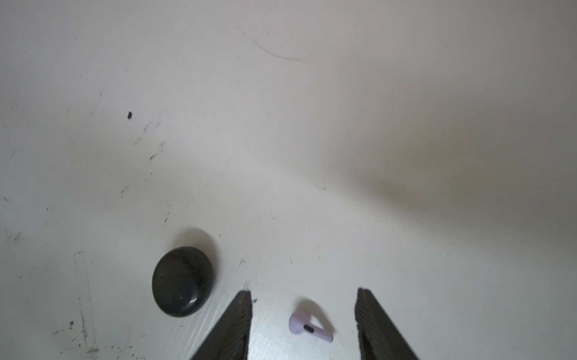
How far is the surface at <196, 46> from the surface at <317, 18>? Measure in millimeters. No need to be exact. Write numbers in words.
=> One hundred twenty-one millimetres
How much distance separates the camera from the surface at <317, 18>? Measure in millimeters. No need to be exact. Write numbers in words.
=> Two hundred four millimetres
which one closer to camera, the surface at <461, 285> or the surface at <196, 46>?
=> The surface at <461, 285>
If I'm looking through this camera, how far away is the surface at <267, 199>? Measure in millimeters. No need to be exact. Write numbers in words.
=> One hundred ninety-nine millimetres
